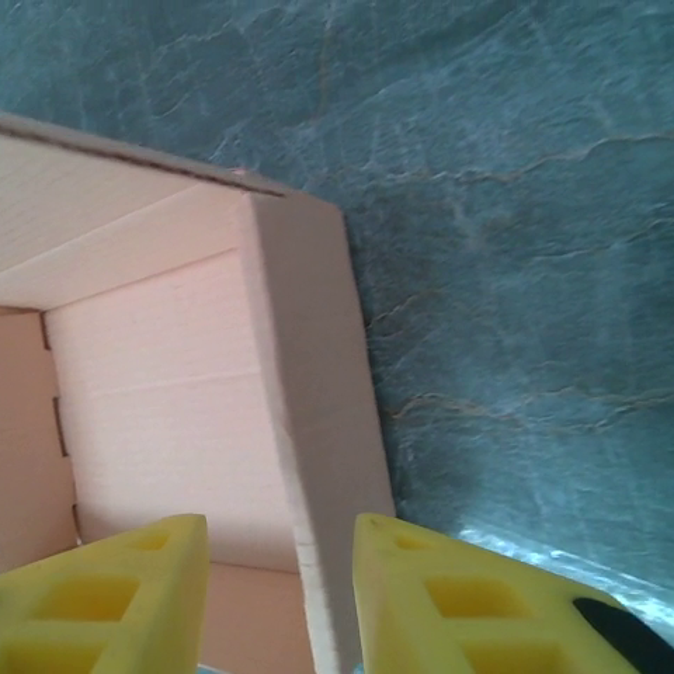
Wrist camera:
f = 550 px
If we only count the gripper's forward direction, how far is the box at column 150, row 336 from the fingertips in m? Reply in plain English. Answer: 0.10 metres more.
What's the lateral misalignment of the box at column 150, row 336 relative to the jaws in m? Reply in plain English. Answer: From here, 0.05 metres to the left.
